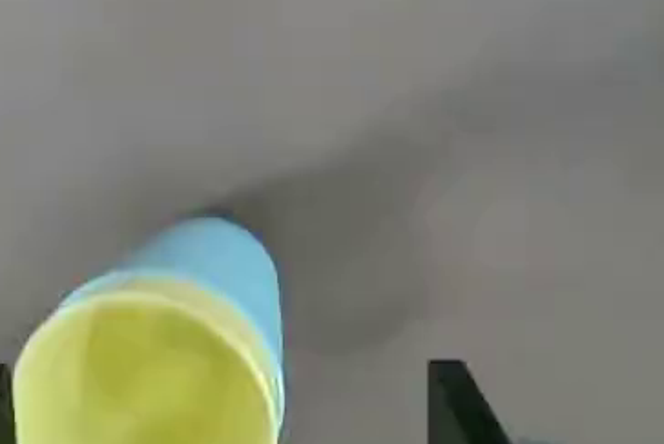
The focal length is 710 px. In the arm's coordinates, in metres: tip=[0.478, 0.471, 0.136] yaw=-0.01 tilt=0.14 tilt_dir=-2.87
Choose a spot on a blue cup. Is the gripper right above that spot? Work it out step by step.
Blue cup: pixel (228, 258)
Going straight down, the gripper lands at: (290, 203)
Gap right in the picture ≈ -0.015 m
Gap up in the picture ≈ -0.006 m
Picture right, in the arm's axes = (cos(yaw), sin(yaw)) = (cos(-0.01), sin(-0.01)) = (1.000, -0.010)
Picture up, in the arm's axes = (-sin(yaw), cos(yaw)) = (0.010, 1.000)
Move = gap right × picture right + gap up × picture up = -0.015 × (1.000, -0.010) + (-0.006) × (0.010, 1.000) = (-0.015, -0.006) m
Target = tip + move = (0.478, 0.471) + (-0.015, -0.006) = (0.463, 0.465) m
Distance to move = √((-0.015)² + (-0.006)²) = 0.016 m
Lined up (within 0.02 m)? 0.016 < 0.02, so yes
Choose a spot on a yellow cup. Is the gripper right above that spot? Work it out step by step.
Yellow cup: pixel (150, 415)
Going straight down, the gripper lands at: (290, 203)
Gap right in the picture ≈ -0.034 m
Gap up in the picture ≈ -0.043 m
Picture right, in the arm's axes = (cos(yaw), sin(yaw)) = (cos(-0.01), sin(-0.01)) = (1.000, -0.010)
Picture up, in the arm's axes = (-sin(yaw), cos(yaw)) = (0.010, 1.000)
Move = gap right × picture right + gap up × picture up = -0.034 × (1.000, -0.010) + (-0.043) × (0.010, 1.000) = (-0.034, -0.043) m
Target = tip + move = (0.478, 0.471) + (-0.034, -0.043) = (0.444, 0.428) m
Distance to move = √((-0.034)² + (-0.043)²) = 0.055 m
Lined up (within 0.02 m)? 0.055 ≥ 0.02, so no
